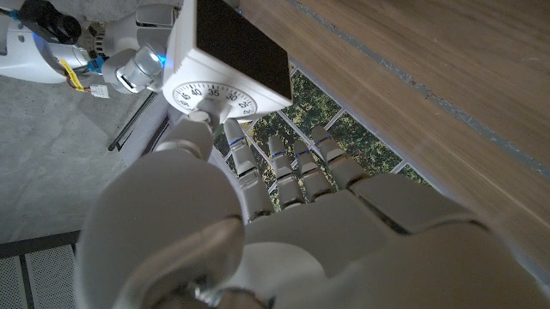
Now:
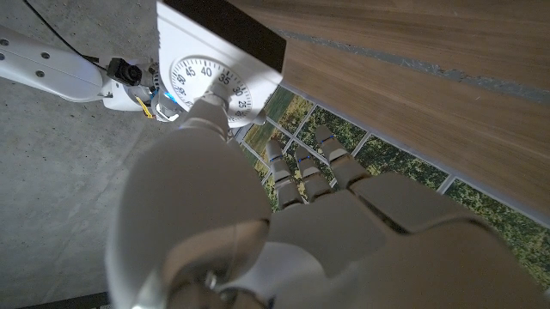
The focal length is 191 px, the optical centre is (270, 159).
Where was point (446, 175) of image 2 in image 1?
[400, 160]
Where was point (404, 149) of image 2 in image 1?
[371, 131]
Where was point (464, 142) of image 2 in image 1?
[419, 141]
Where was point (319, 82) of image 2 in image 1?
[301, 48]
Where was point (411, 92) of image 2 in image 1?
[384, 89]
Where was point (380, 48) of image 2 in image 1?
[363, 41]
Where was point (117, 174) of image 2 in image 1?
[71, 119]
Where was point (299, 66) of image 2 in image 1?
[281, 25]
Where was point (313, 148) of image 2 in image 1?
[288, 117]
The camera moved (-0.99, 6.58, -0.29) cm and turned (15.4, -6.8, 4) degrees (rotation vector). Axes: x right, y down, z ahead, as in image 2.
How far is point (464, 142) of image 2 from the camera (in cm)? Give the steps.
Match in image 1: (419, 141)
Lens distortion: small
Without the rotation = (419, 141) rotated by (-15.4, 6.8, -4) degrees = (460, 181)
Parallax in y = 181 − 142 = 39 px
Pixels from centre = 181 − 159 = 22 px
Depth = (focal length × move down − pixels from centre × move ahead) / parallax = (191 × 6.58 − 22 × (-0.29)) / 39 = (1256.78 − (-6.38)) / 39 = 1263.16 / 39 = 32.4 cm
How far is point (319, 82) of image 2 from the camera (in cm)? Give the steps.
Match in image 1: (301, 48)
Lens distortion: small, but non-square pixels can throw off triangulation
Depth ≈ 53.1 cm
